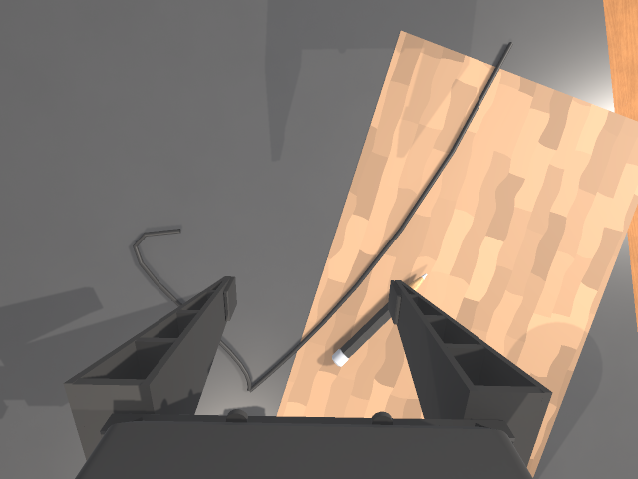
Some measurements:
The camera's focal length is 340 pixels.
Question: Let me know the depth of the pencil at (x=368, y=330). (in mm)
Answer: 236 millimeters.

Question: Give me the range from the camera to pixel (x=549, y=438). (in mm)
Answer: 264 millimeters.

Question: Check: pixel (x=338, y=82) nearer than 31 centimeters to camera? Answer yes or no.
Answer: Yes.

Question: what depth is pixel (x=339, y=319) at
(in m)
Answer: 0.243 meters.

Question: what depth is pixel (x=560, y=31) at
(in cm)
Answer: 23.6 centimeters.

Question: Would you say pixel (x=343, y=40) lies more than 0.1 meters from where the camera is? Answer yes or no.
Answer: Yes.

